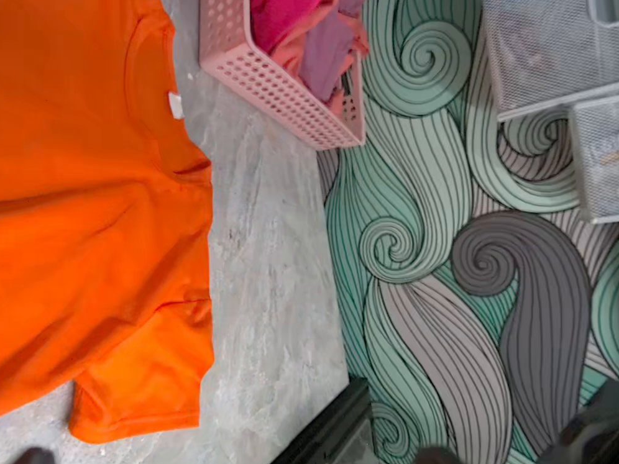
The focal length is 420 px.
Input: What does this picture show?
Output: It shows an orange shirt laid out beside a pink basket of fabric and some mesh containers, seen from above on grey and swirl-patterned surfaces.
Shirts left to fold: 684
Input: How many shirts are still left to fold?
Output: There are 684 shirts left to fold.
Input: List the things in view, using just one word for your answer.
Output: Homewares
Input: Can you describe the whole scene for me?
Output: An orange short-sleeved shirt lies on a mottled grey surface, with a pink perforated basket of folded fabric near the top. To the right is a surface with a swirling pattern in green, grey and black lines, where silvery mesh containers sit in the upper corner. Dark gripper parts show along the bottom edge.
Input: Work out how far the pink lattice basket at column 278, row 97 is from the camera's viewpoint. Report lengths in centimeters.
Output: 56.6 centimeters.
